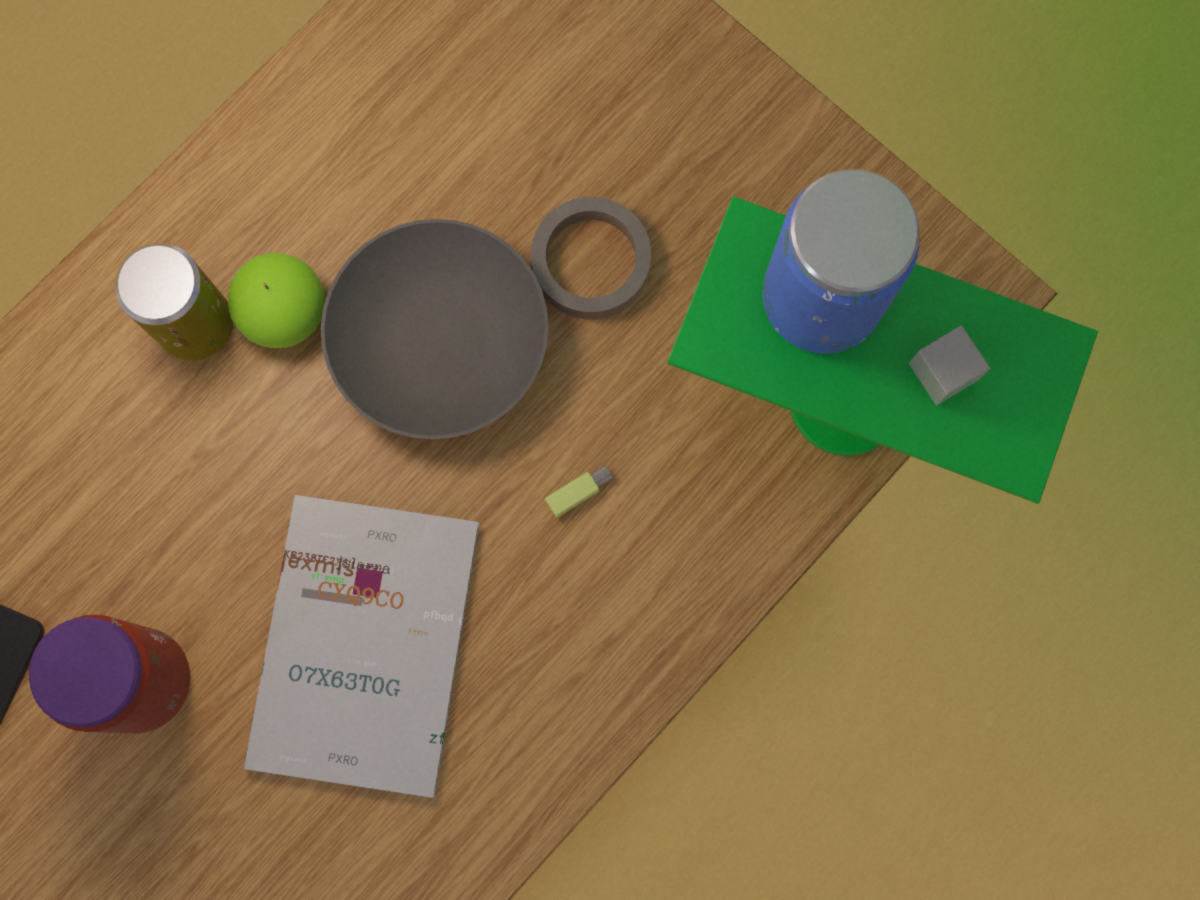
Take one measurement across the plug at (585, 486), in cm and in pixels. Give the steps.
Actual size ≈ 5.8 cm
Opposite edges: (550, 508), (609, 471)
Size in pixels = sqrt((609 - 550)^2 + (508 - 471)^2) = 70 px
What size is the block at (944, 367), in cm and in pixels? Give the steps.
Actual size ≈ 4.4 cm
Opposite edges: (922, 382), (975, 348)
Size in pixels = sqrt((975 - 922)^2 + (382 - 348)^2) = 63 px
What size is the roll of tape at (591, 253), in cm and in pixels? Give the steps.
Actual size ≈ 10.5 cm
Opposite edges: (591, 197), (591, 319)
Size in pixels = 319 - 197 = 122 px
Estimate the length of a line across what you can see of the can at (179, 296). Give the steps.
Actual size ≈ 6.2 cm
Opposite edges: (146, 330), (203, 273)
Size in pixels = sqrt((203 - 146)^2 + (330 - 273)^2) = 81 px
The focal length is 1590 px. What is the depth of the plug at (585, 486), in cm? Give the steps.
Distance from the camera = focal length * actual size / size in pixels = 1590 * 5.8 / 70 = 131.7 cm
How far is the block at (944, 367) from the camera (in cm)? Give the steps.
Distance from the camera = focal length * actual size / size in pixels = 1590 * 4.4 / 63 = 111.0 cm
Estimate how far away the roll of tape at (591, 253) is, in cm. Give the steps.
Distance from the camera = focal length * actual size / size in pixels = 1590 * 10.5 / 122 = 136.8 cm
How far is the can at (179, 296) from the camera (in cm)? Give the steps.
Distance from the camera = focal length * actual size / size in pixels = 1590 * 6.2 / 81 = 121.7 cm
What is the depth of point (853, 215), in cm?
101.1
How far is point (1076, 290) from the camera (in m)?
2.15
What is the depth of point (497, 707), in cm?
128.5
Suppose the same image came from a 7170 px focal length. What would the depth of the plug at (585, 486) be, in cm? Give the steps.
Distance from the camera = focal length * actual size / size in pixels = 7170 * 5.8 / 70 = 594.1 cm
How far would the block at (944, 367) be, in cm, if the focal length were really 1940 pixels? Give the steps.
Distance from the camera = focal length * actual size / size in pixels = 1940 * 4.4 / 63 = 135.5 cm
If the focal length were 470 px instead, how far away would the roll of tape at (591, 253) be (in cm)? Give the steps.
Distance from the camera = focal length * actual size / size in pixels = 470 * 10.5 / 122 = 40.5 cm
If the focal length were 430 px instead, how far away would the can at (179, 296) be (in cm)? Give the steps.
Distance from the camera = focal length * actual size / size in pixels = 430 * 6.2 / 81 = 32.9 cm
